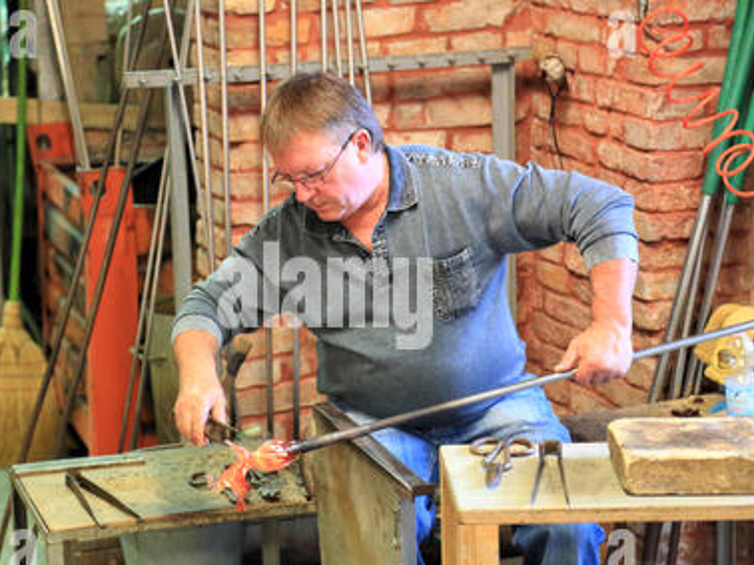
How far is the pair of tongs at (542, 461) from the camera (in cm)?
277.2
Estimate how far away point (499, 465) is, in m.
2.789
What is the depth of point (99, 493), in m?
3.318
